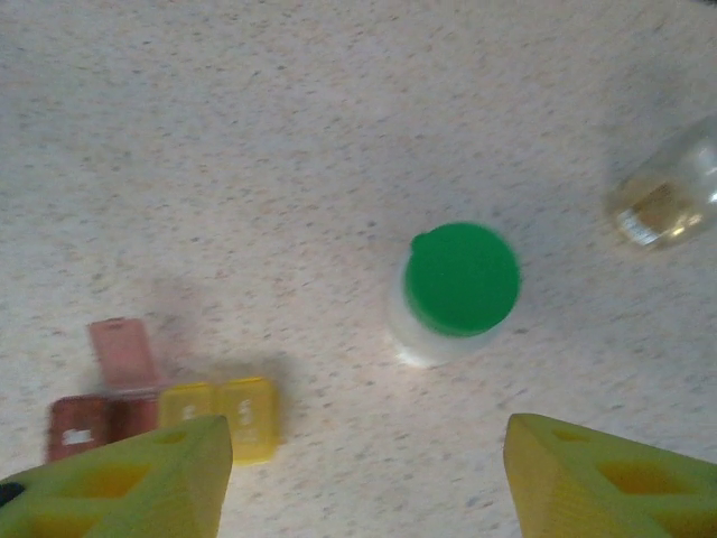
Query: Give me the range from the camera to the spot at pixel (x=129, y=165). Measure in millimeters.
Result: 288 millimetres.
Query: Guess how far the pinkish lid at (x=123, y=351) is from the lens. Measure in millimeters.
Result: 219 millimetres.
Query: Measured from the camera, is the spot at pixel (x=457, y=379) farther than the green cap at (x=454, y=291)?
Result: Yes.
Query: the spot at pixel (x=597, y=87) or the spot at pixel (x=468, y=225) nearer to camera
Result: The spot at pixel (x=468, y=225).
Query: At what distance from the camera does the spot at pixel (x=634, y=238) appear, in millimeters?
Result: 256 millimetres.
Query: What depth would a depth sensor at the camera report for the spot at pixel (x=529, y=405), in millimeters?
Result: 243 millimetres.
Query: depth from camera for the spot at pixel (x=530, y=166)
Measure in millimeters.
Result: 283 millimetres.
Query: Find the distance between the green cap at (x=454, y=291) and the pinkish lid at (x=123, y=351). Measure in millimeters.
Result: 169 millimetres.
